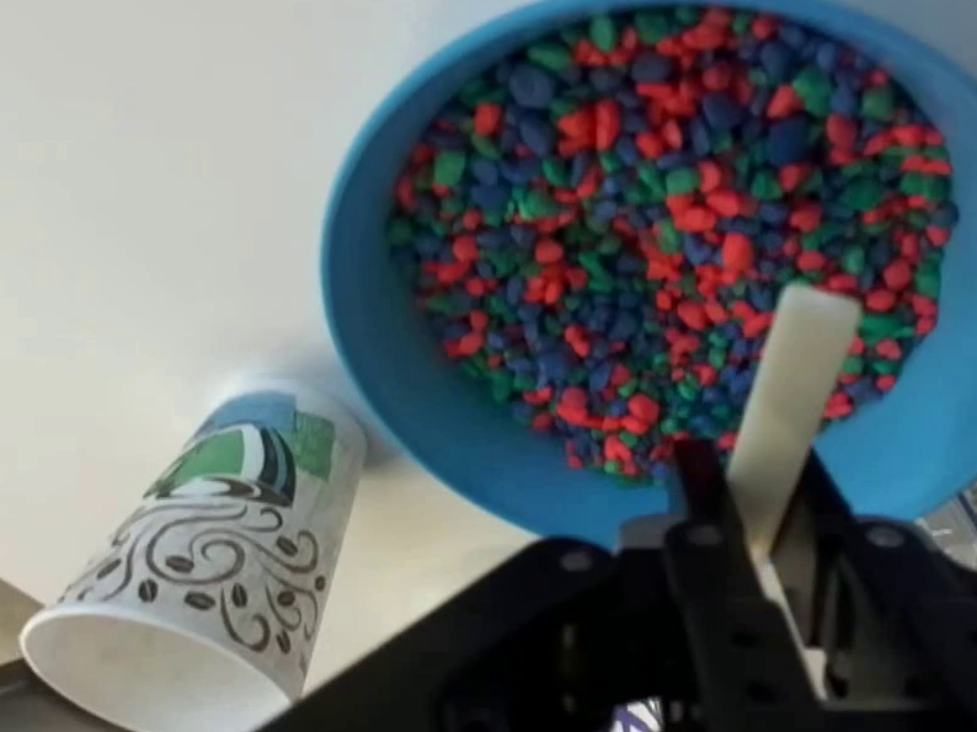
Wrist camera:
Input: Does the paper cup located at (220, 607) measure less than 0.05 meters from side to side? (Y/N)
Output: N.
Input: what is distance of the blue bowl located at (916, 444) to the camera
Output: 25.1 centimeters.
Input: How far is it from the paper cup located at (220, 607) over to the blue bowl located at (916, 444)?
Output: 20.7 centimeters.
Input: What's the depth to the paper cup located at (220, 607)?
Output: 27.0 centimeters.
